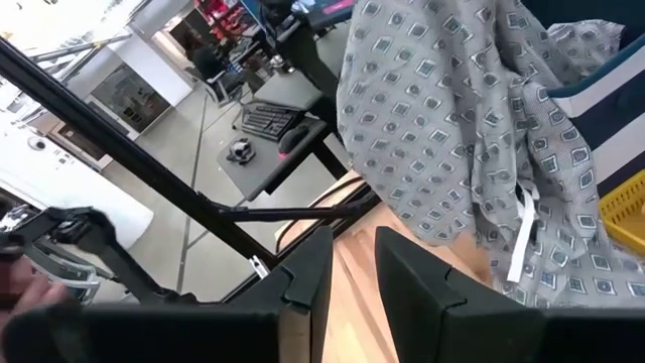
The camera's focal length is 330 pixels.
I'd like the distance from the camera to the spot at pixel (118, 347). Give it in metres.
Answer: Maybe 0.036 m.
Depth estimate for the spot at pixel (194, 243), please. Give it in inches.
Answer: 123.3 in from the camera.
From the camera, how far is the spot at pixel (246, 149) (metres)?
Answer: Estimated at 1.250 m.
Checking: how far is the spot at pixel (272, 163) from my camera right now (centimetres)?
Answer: Around 108.2 cm.
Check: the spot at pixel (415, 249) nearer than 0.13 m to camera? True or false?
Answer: True.
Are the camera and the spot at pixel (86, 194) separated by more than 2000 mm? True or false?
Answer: True.
